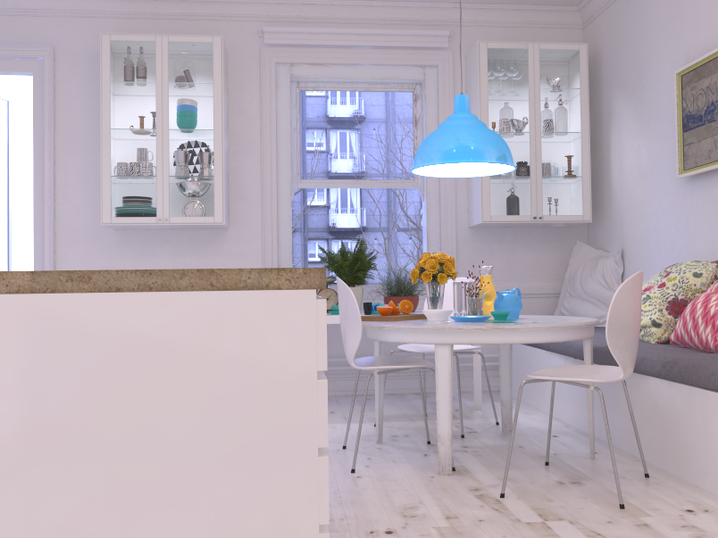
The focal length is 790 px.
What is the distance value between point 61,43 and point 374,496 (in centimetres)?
431

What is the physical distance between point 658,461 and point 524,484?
677 mm

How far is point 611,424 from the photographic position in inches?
153

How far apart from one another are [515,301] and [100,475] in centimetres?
259

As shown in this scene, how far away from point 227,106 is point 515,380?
2.87m

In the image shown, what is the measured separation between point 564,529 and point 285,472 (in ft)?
4.39

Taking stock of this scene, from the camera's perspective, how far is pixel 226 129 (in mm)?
5702

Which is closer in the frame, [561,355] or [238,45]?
[561,355]

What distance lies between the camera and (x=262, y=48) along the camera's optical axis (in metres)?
5.88

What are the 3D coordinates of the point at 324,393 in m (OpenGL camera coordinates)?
(-0.07, -0.25, -1.62)

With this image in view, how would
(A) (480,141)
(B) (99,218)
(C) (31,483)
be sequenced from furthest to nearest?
(B) (99,218) > (A) (480,141) > (C) (31,483)

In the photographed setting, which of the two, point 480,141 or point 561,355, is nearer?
point 480,141

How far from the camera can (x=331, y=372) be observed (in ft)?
19.3

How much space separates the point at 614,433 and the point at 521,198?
2.22 meters

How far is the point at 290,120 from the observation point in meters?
6.03

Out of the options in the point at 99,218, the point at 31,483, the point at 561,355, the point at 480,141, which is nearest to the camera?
the point at 31,483

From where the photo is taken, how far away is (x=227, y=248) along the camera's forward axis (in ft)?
19.1

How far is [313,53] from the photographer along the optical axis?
592 centimetres

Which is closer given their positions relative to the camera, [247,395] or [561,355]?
[247,395]

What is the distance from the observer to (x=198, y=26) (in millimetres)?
5849

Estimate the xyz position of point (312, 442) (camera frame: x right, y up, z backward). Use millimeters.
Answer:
(-95, -353, -1614)

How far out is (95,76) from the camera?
18.9 feet

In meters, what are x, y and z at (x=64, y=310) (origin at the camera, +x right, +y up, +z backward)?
(-0.58, -0.08, -1.58)
